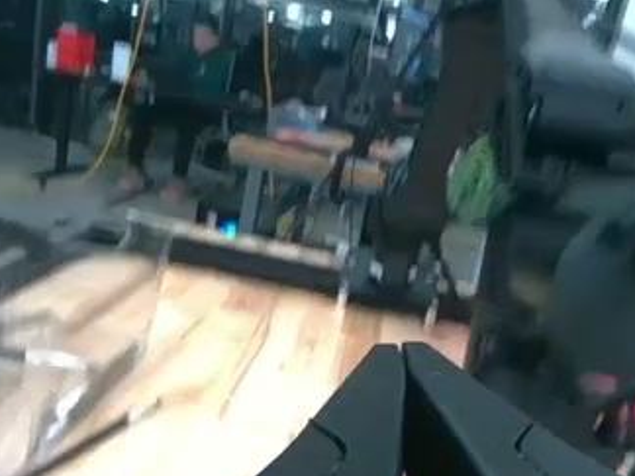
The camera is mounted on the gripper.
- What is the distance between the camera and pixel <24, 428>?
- About 16.3 in.
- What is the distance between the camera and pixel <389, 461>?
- About 2.5 in.
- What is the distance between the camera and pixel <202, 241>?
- About 35.4 in.
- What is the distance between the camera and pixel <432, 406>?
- About 3.2 in.
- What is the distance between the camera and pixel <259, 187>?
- About 87.3 in.
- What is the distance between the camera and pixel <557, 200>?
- About 11.5 in.
